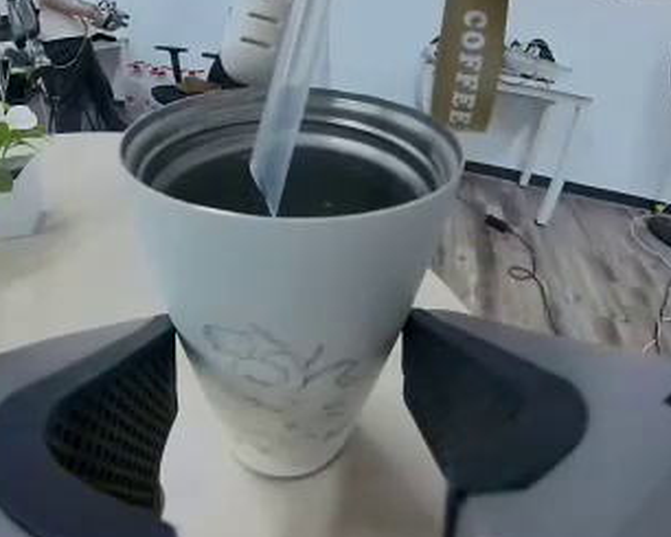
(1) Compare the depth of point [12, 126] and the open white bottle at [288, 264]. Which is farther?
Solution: It would be point [12, 126].
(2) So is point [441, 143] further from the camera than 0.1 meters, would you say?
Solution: no
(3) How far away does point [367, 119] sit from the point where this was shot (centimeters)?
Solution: About 9.3 centimeters.
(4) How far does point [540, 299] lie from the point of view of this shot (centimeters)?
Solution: Estimated at 138.3 centimeters.
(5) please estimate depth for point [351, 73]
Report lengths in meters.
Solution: 1.951 meters or so.
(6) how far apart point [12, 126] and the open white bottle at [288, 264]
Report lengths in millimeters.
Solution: Just about 325 millimeters.
